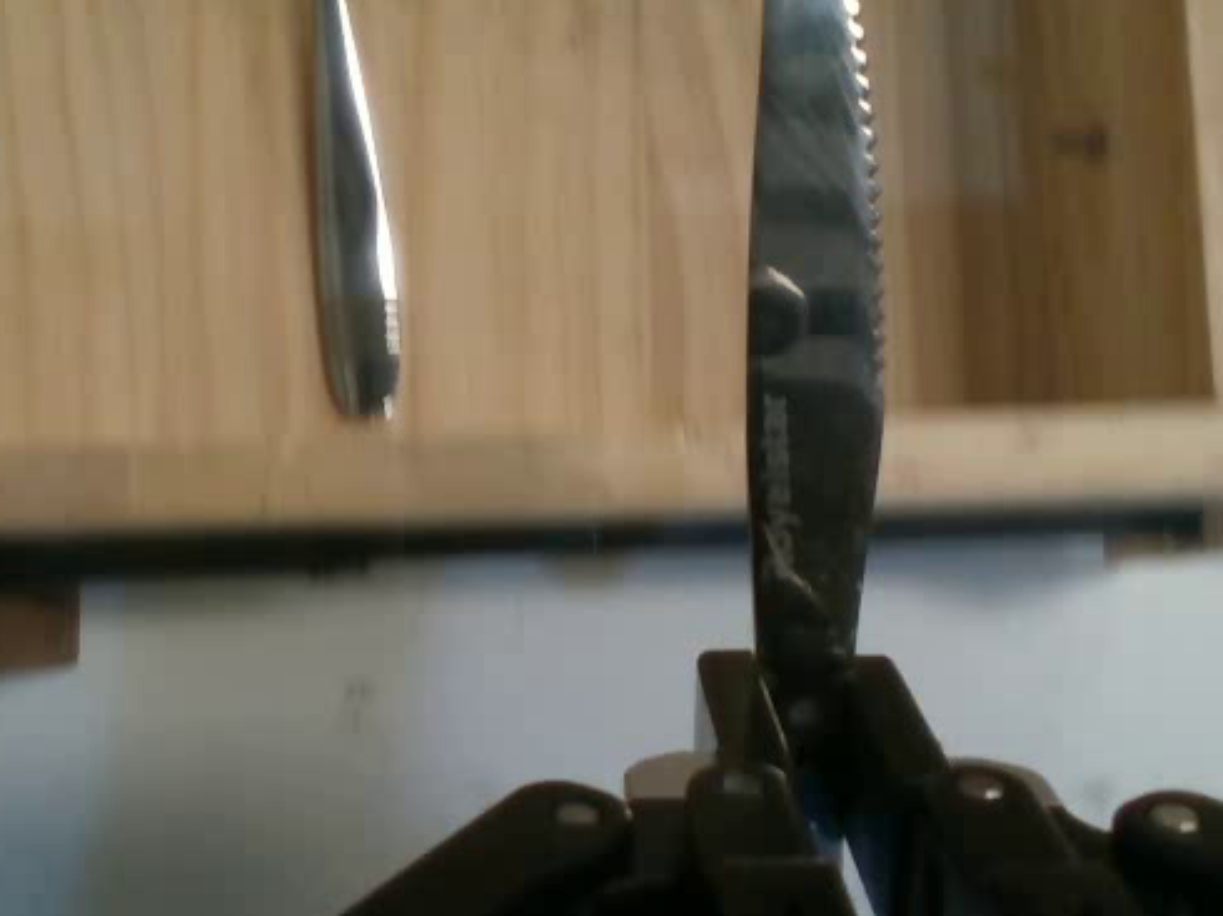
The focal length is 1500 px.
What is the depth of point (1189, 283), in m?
0.305
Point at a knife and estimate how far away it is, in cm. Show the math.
Pixel: (814, 400)
Endpoints: (750, 299), (879, 299)
Size in pixels = 879 − 750 = 129 px
True size ≈ 1.4 cm
Distance = focal length × true size / size in pixels = 1500 × 1.4 / 129 = 16.3 cm
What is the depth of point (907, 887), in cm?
14.7
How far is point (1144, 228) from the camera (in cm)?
32.1
